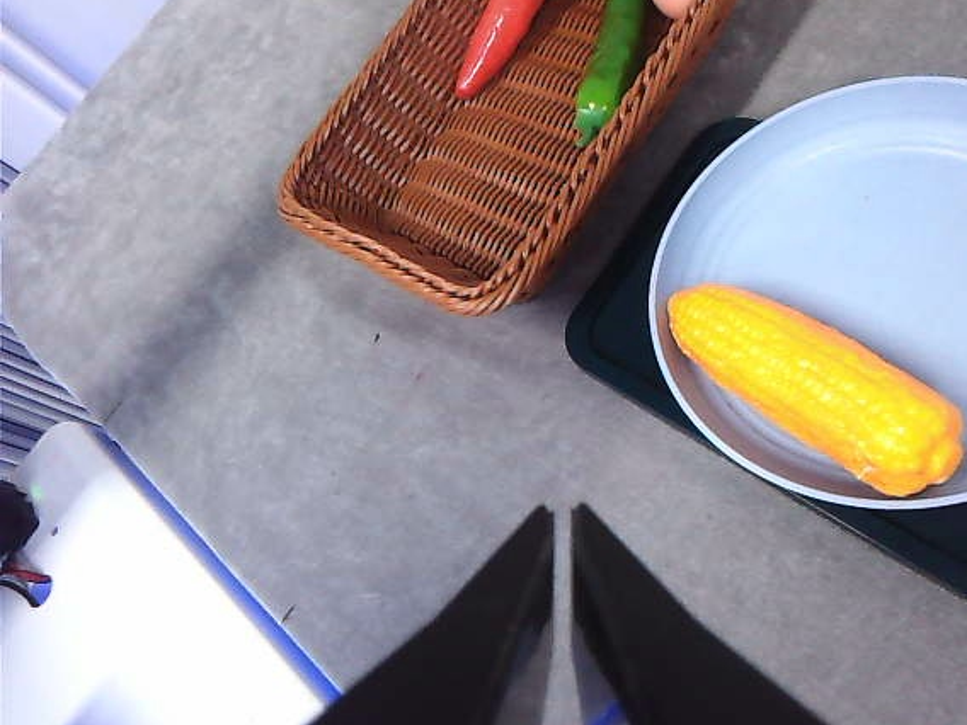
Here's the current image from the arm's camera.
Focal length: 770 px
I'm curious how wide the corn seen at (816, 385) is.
about 4.5 cm
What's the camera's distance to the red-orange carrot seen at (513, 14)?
about 46.9 cm
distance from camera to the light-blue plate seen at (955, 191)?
about 34.4 cm
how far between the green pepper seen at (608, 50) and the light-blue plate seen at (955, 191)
about 19.5 cm
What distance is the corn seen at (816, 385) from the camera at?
about 29.4 cm
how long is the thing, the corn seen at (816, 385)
about 13.2 cm
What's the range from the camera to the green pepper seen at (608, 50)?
about 42.6 cm
